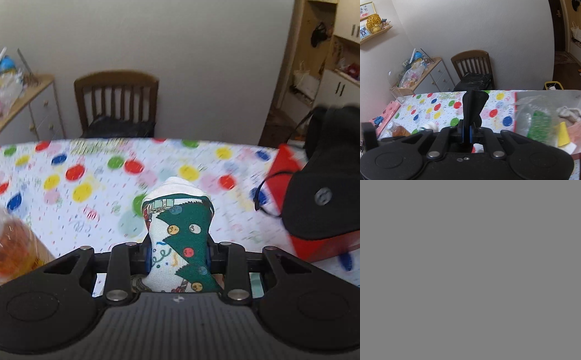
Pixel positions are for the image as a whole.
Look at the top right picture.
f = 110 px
Question: The point at (495, 53) nearer to the lens than the red box @ (518, 114)?
Answer: No.

Question: Can you see whether the point at (494, 122) or the point at (433, 44) is farther from the camera?
Answer: The point at (433, 44).

Question: Length of the straight line joining the point at (501, 46) and the red box @ (518, 114)? No need to be exact.
Answer: About 92 cm.

Question: The point at (501, 46) is how far from the camera? No need to be exact.
Answer: About 103 cm.

